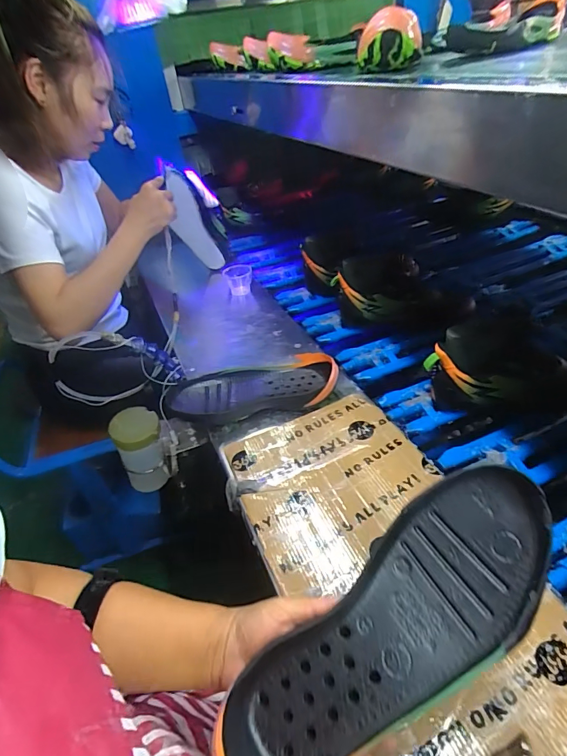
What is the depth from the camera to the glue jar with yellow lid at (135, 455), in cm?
68.0
